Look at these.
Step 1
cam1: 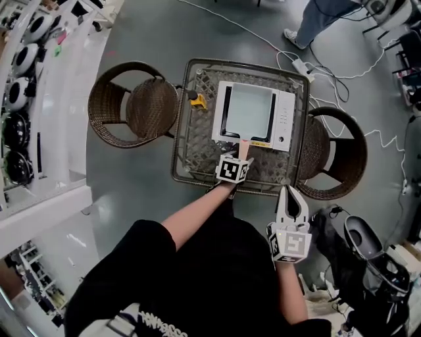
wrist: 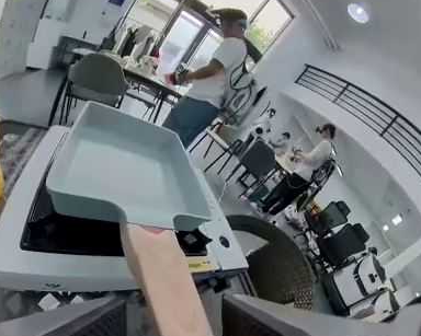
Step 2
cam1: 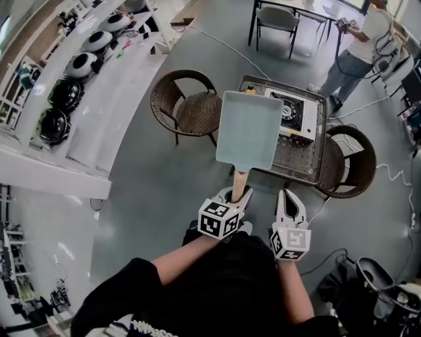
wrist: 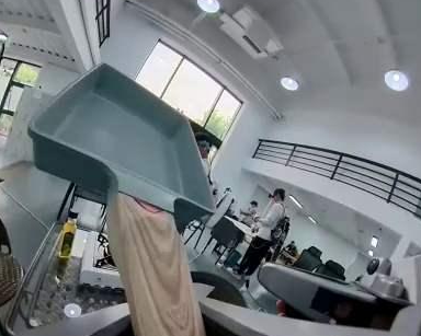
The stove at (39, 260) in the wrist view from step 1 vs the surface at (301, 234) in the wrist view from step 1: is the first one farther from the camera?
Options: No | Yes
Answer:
No
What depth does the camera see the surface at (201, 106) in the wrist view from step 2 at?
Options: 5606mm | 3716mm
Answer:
5606mm
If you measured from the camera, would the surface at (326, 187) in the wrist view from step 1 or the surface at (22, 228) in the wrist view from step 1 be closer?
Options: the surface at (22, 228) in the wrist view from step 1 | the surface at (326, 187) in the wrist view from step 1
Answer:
the surface at (22, 228) in the wrist view from step 1
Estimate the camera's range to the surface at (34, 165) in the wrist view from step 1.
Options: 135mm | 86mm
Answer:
135mm
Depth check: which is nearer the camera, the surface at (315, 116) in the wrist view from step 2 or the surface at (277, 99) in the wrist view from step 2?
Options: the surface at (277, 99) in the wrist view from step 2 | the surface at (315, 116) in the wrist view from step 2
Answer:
the surface at (315, 116) in the wrist view from step 2
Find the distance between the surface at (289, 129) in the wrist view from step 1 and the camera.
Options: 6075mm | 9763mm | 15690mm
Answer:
6075mm
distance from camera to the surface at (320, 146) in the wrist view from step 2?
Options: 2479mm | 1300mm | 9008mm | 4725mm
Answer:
4725mm
